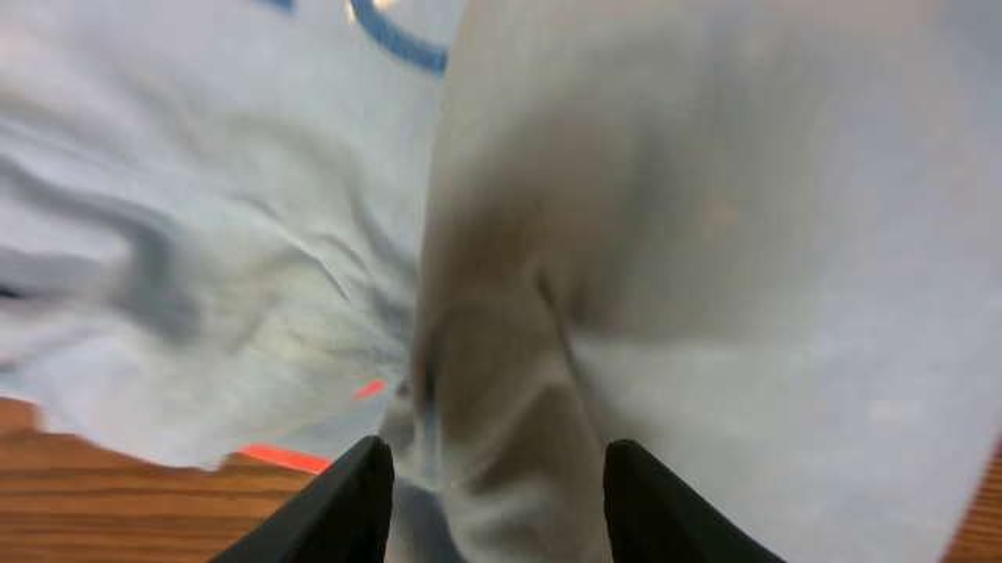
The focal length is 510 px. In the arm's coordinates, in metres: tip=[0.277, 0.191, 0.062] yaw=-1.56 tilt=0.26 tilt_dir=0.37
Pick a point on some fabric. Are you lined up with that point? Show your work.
Fabric: pixel (711, 258)
Going straight down, the gripper lands at: (516, 355)
Offset right in the picture ≈ 0.058 m
Offset up in the picture ≈ 0.030 m
Picture right, in the arm's axes = (cos(yaw), sin(yaw)) = (cos(-1.56), sin(-1.56)) = (0.011, -1.000)
Picture up, in the arm's axes = (-sin(yaw), cos(yaw)) = (1.000, 0.011)
Move = offset right · picture right + offset up · picture up = 0.058 · (0.011, -1.000) + 0.030 · (1.000, 0.011) = (0.031, -0.058) m
Goal = tip + move = (0.277, 0.191) + (0.031, -0.058) = (0.308, 0.133) m
Length of the move = √(0.031² + (-0.058)²) = 0.066 m
Lined up (within 0.02 m)? 0.066 ≥ 0.02, so no
